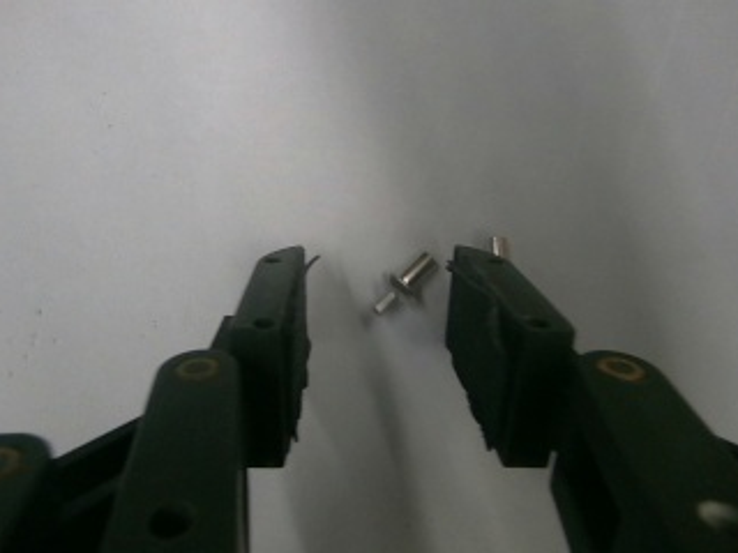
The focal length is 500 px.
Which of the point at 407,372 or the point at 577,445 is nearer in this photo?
the point at 577,445

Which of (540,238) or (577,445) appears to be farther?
(540,238)

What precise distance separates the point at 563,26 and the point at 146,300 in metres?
0.114

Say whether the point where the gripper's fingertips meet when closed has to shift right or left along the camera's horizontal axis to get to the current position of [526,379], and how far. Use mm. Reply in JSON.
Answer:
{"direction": "right", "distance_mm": 20}

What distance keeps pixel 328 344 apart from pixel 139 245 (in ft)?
0.159

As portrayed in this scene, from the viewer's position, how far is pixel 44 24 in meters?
0.110

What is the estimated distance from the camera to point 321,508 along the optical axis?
0.111 meters

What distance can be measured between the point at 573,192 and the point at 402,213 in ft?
0.128

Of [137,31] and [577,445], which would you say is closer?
[577,445]

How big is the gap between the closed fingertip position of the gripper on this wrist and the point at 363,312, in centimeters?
0.4

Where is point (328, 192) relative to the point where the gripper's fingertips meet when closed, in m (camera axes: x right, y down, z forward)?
(-0.011, -0.025, 0.001)

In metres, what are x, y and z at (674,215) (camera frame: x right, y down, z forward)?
(0.069, -0.014, 0.117)

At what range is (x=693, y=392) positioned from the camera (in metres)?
0.117

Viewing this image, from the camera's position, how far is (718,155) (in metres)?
0.118

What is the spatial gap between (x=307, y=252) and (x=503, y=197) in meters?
0.046

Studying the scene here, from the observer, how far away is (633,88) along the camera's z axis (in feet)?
0.386

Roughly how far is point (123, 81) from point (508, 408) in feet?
0.348

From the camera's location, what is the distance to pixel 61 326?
10.9cm

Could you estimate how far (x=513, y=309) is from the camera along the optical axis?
0.245ft

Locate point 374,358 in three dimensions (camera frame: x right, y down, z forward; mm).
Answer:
(1, 18, 113)

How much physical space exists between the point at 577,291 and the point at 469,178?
35 millimetres

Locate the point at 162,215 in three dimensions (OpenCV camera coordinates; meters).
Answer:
(-0.047, -0.014, 0.111)

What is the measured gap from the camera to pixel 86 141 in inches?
4.34

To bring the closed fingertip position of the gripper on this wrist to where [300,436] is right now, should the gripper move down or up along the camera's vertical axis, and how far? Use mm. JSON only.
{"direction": "down", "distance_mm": 29}

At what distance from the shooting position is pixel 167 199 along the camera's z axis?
4.37 inches
